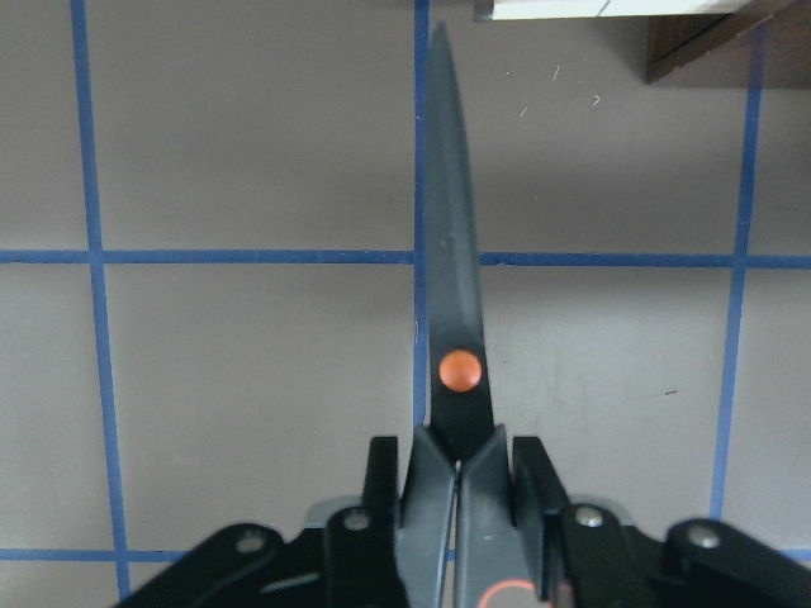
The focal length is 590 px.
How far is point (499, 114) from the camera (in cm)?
42.7
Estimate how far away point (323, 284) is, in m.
0.44
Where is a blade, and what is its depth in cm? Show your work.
Position in the image: (460, 412)
Endpoints: (448, 45), (463, 458)
Size in the image = √((463 - 448)² + (458 - 45)²) = 413 px
Real size ≈ 10.2 cm
Depth = focal length · real size / size in the image = 590 · 10.2 / 413 = 14.6 cm
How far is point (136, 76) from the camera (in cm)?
42.1
